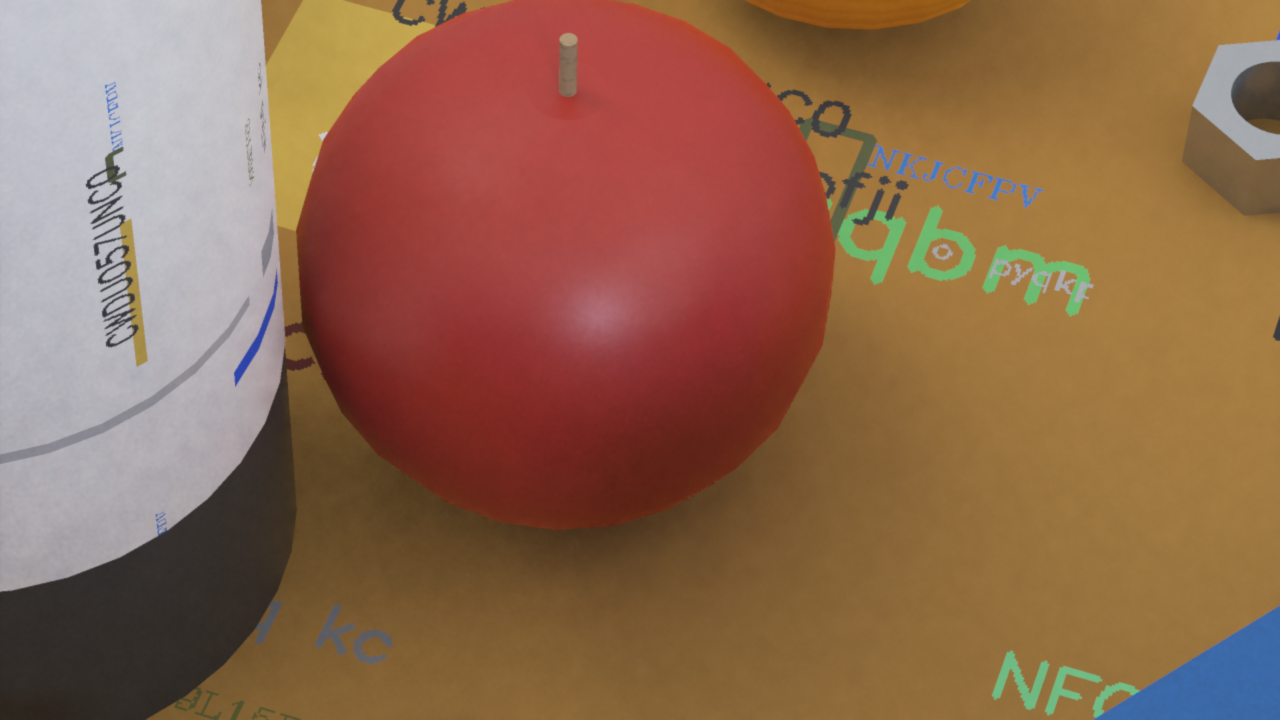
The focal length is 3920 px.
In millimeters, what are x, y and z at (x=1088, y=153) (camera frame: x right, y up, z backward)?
(74, 34, -644)

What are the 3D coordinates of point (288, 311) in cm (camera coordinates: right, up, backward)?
(-5.5, 0.8, -61.9)

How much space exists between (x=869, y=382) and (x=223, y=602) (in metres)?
0.111

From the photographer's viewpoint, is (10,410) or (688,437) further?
(688,437)

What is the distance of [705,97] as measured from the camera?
1.822ft

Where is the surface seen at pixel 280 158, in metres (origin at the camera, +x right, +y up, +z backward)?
(-0.059, 0.033, -0.639)

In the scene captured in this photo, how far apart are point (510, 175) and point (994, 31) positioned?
0.145m

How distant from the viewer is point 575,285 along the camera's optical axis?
21.25 inches

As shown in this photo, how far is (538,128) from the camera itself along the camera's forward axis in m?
0.546

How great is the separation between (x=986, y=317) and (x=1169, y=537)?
0.050 meters

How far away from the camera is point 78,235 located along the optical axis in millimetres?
486

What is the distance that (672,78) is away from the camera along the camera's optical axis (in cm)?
55.5

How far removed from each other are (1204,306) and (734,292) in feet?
0.354

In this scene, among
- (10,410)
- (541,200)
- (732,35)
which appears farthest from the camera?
(732,35)

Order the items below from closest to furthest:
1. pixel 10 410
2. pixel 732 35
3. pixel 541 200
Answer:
pixel 10 410 < pixel 541 200 < pixel 732 35

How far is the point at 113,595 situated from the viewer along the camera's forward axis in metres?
0.543

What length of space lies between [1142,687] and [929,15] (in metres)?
0.126

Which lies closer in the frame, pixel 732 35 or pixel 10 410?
pixel 10 410

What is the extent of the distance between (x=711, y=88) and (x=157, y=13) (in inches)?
4.34

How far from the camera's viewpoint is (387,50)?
65.5 cm

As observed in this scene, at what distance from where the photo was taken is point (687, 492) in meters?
0.568

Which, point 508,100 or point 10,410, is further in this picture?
point 508,100

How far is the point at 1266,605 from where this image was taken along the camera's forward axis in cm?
58.6
